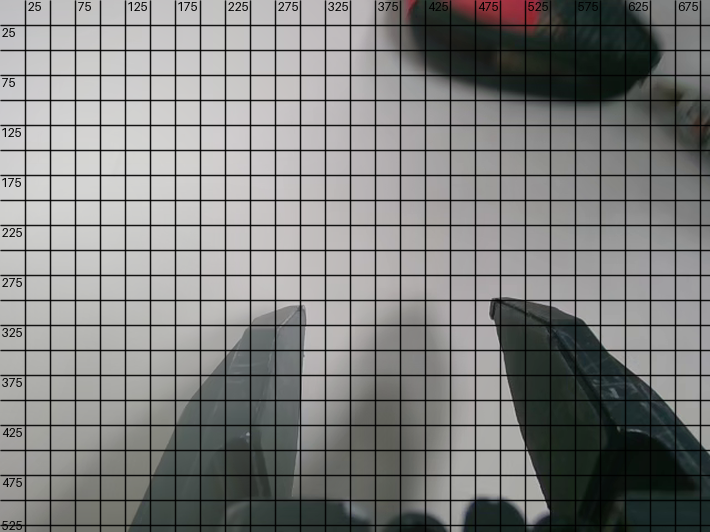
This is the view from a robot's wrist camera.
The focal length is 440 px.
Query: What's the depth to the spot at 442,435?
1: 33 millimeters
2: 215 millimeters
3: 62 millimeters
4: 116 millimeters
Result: 4
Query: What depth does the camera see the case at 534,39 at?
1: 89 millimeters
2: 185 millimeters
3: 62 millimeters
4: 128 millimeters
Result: 2
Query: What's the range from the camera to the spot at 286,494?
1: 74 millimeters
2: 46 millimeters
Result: 1
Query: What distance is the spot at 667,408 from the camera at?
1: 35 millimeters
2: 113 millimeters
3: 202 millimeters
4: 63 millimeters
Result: 4
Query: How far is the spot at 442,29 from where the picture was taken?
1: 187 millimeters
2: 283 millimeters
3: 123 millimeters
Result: 1
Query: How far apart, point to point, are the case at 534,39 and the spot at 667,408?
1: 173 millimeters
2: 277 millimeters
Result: 1
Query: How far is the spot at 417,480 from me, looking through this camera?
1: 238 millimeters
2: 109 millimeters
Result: 2
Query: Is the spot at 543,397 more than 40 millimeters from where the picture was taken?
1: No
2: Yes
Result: 2
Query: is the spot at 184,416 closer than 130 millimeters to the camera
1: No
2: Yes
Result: 2
